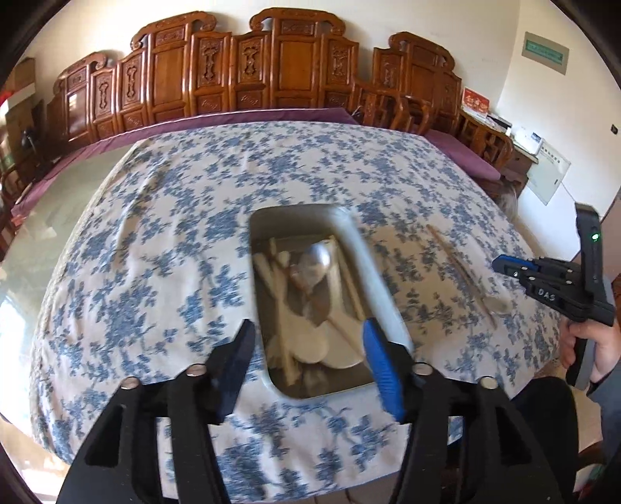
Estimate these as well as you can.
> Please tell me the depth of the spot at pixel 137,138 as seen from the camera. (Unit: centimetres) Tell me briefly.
Looks like 81.8 centimeters.
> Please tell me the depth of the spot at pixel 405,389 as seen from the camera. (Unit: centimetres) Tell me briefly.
Looks like 6.3 centimeters.
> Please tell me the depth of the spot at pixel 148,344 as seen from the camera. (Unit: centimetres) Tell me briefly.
Looks like 20.0 centimeters.
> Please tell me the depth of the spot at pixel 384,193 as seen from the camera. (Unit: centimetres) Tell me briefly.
Looks like 42.0 centimeters.
